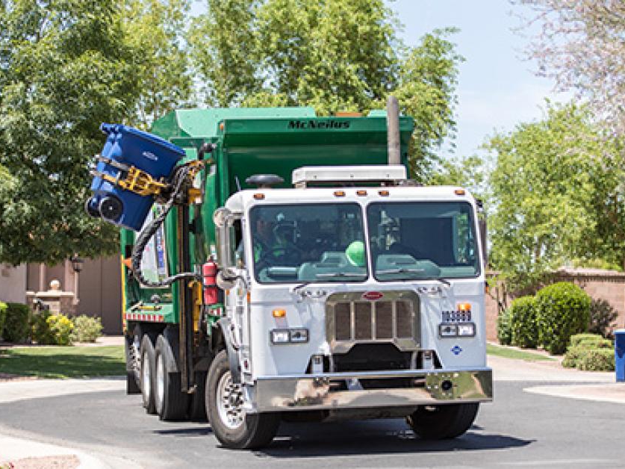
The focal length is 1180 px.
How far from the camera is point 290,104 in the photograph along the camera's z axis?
33.6 m

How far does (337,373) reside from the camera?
37.8ft

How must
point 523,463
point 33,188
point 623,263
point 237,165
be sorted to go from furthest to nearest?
point 623,263 > point 33,188 > point 237,165 > point 523,463

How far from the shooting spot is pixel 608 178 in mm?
32438

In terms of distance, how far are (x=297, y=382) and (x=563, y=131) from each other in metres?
29.4

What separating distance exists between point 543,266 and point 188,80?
492 inches

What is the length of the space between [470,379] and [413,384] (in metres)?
0.60

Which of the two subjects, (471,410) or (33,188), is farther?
(33,188)

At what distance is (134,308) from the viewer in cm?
1731

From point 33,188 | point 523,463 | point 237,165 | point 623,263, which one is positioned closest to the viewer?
point 523,463

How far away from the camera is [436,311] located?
38.9 ft

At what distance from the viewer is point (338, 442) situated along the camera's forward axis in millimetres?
13016

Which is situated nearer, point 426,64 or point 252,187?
point 252,187

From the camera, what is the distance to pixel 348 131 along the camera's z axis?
44.9 feet

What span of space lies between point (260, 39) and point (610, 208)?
10960 millimetres

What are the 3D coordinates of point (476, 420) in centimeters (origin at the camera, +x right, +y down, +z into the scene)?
(210, 239, 1513)

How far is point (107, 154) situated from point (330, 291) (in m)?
3.78

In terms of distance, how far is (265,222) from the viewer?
11.8 meters

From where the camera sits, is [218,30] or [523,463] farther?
[218,30]

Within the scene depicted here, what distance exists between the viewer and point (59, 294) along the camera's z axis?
3753 cm

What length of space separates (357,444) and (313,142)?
11.4 ft

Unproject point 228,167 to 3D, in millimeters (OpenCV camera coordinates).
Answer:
(-954, -756, 13352)

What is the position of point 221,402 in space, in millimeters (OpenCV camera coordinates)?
(-966, 1786, 12523)
